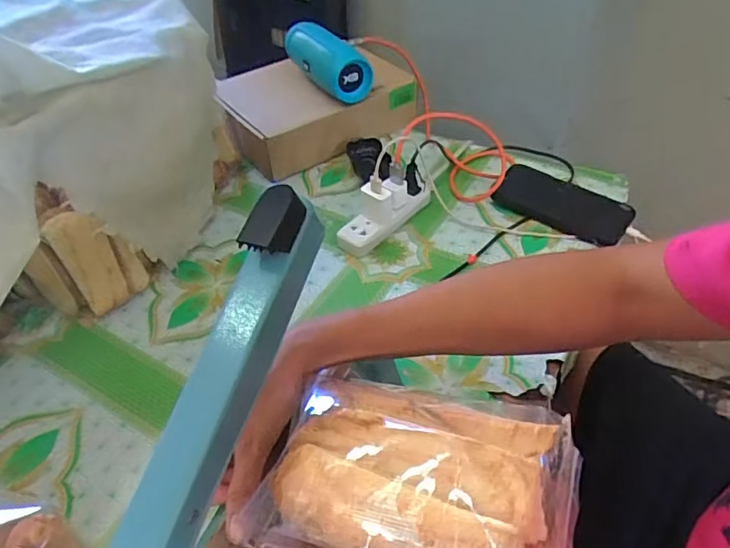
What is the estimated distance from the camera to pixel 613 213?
637 mm

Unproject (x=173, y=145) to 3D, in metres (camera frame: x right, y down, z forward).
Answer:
(-0.208, -0.139, 0.577)

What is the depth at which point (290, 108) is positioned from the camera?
0.758m

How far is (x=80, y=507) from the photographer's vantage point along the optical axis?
0.444m

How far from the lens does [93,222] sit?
1.663 feet

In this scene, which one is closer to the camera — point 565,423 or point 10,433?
point 565,423

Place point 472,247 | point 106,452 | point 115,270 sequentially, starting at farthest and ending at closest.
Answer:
point 472,247
point 115,270
point 106,452

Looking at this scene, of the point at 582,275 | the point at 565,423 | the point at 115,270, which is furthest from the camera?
the point at 115,270

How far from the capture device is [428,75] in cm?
112.3

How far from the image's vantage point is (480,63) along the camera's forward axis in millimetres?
1088

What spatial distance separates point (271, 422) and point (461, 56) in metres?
0.911

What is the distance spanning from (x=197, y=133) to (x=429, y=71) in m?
0.637

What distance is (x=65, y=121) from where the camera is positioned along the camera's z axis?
1.414ft

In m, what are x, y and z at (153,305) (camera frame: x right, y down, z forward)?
(-0.238, 0.036, 0.599)

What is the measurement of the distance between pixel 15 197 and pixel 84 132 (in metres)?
0.080

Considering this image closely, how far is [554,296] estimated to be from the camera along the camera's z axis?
13.02 inches

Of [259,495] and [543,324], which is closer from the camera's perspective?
[259,495]

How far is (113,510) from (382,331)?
0.940 ft

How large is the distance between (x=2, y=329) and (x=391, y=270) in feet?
1.411

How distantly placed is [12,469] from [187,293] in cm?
23.3

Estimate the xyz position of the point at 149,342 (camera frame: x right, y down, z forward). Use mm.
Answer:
(-229, 73, 564)

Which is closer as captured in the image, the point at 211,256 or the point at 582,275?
the point at 582,275

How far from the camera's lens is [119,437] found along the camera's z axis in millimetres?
490
